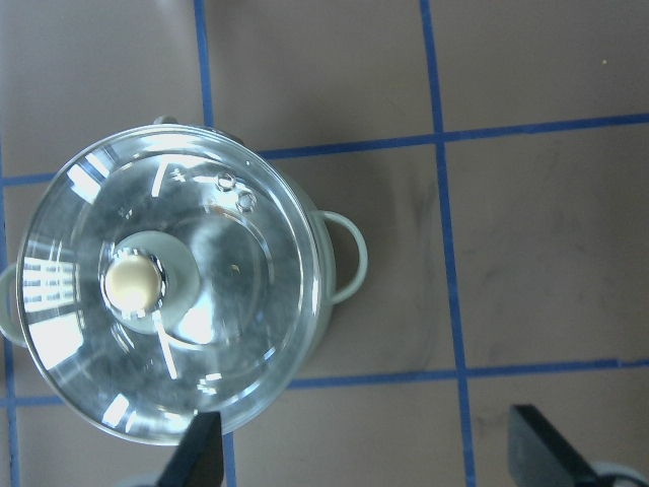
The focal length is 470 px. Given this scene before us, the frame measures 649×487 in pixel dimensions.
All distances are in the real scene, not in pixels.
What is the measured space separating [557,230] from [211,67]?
0.398m

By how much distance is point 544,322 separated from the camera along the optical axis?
0.467 m

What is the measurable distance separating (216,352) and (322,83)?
29.3cm

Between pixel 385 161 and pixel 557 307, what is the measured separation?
0.741ft

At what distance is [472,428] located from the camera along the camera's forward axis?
1.539 feet

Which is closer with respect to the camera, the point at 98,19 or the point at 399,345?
the point at 399,345

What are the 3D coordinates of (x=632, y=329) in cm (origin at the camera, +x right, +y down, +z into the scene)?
(29.8, 8.8, 46.1)

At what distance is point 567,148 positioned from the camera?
0.472 m

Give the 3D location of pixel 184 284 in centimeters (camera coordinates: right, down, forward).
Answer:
(-10.1, 3.1, 32.4)

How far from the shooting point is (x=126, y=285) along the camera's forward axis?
30.3cm

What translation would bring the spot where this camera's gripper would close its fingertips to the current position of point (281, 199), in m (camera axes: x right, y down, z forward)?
(-0.048, -0.091, 0.198)

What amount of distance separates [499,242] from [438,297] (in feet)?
0.271

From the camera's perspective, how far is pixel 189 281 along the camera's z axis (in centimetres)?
32.6

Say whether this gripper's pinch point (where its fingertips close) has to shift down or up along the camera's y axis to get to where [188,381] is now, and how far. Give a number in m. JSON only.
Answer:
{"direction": "down", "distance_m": 0.067}

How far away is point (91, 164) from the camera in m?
0.377

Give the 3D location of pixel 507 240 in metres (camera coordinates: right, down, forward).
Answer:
(0.179, 0.001, 0.473)

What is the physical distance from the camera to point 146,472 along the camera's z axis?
494 mm

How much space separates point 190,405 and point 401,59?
1.270 ft

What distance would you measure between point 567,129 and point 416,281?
21.6 centimetres

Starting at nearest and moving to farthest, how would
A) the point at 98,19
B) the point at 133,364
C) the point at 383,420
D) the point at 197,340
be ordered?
1. the point at 133,364
2. the point at 197,340
3. the point at 383,420
4. the point at 98,19

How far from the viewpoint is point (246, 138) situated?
1.630 feet

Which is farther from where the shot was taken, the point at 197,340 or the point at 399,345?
the point at 399,345

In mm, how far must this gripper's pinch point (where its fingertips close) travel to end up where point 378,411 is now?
339

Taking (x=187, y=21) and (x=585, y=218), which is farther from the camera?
(x=187, y=21)

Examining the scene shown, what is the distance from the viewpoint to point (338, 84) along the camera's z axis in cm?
49.1

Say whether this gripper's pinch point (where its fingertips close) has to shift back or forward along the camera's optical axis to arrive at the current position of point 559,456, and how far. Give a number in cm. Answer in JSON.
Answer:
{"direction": "back", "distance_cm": 4.5}

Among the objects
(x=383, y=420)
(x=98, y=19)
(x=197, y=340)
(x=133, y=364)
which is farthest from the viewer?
(x=98, y=19)
